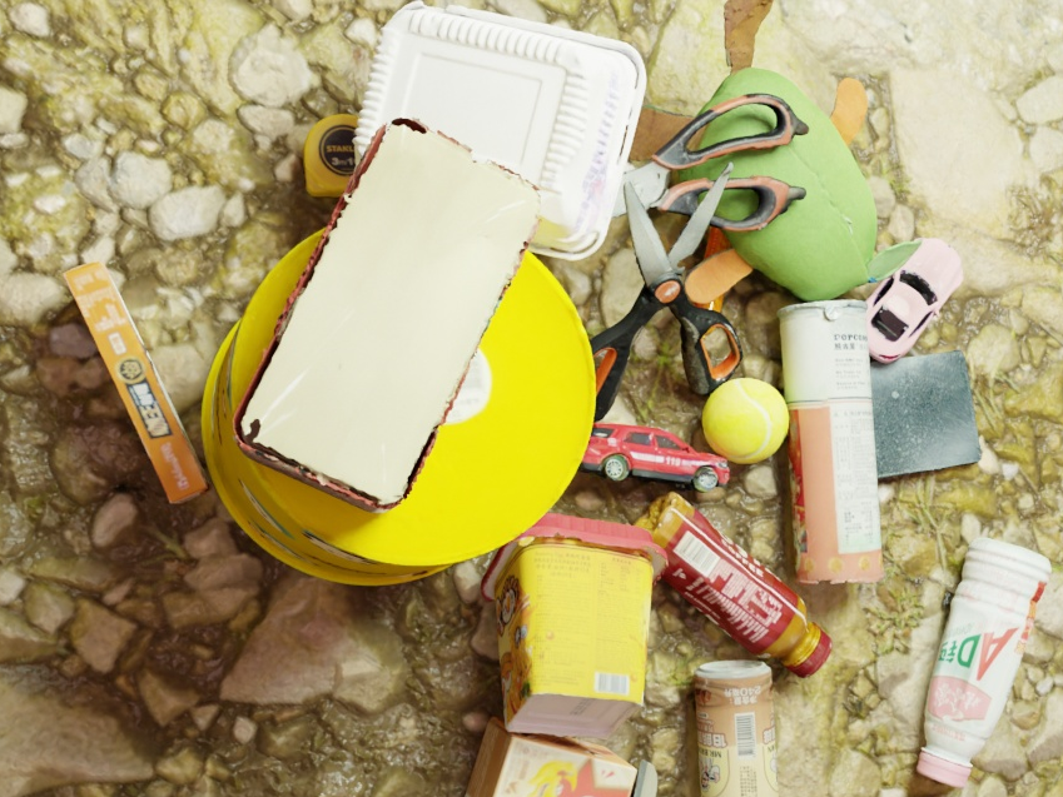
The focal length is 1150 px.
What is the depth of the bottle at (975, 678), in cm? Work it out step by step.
Endpoints: (1014, 544), (935, 781)
True span ~ 20.2 cm
Span in pixels = sqrt((1014 - 935)**2 + (781 - 544)**2) = 250 px
Depth = focal length * true span / span in pixels = 1150 * 20.2 / 250 = 92.9 cm
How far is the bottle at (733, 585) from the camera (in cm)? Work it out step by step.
Endpoints: (643, 515), (822, 665)
True span ~ 17.6 cm
Span in pixels = sqrt((822 - 643)**2 + (665 - 515)**2) = 234 px
Depth = focal length * true span / span in pixels = 1150 * 17.6 / 234 = 86.5 cm
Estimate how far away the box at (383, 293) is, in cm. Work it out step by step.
Endpoints: (466, 148), (303, 482)
True span ~ 17.2 cm
Span in pixels = sqrt((466 - 303)**2 + (482 - 148)**2) = 372 px
Depth = focal length * true span / span in pixels = 1150 * 17.2 / 372 = 53.2 cm
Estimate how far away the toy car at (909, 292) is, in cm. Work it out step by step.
Endpoints: (952, 248), (869, 354)
True span ~ 11.0 cm
Span in pixels = sqrt((952 - 869)**2 + (354 - 248)**2) = 135 px
Depth = focal length * true span / span in pixels = 1150 * 11.0 / 135 = 93.7 cm
